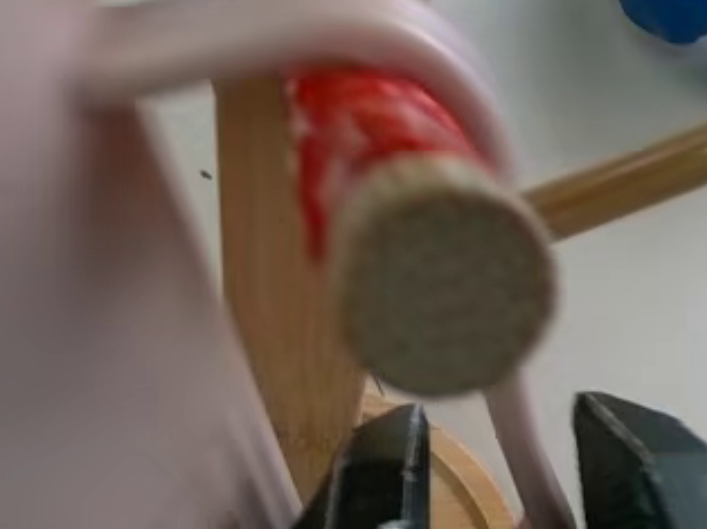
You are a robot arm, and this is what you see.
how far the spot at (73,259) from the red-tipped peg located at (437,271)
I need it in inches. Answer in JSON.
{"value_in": 1.0}
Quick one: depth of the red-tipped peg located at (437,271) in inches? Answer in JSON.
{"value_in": 2.3}
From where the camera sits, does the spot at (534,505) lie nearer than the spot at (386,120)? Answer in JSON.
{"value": false}
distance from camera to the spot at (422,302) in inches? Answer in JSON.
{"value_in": 2.4}
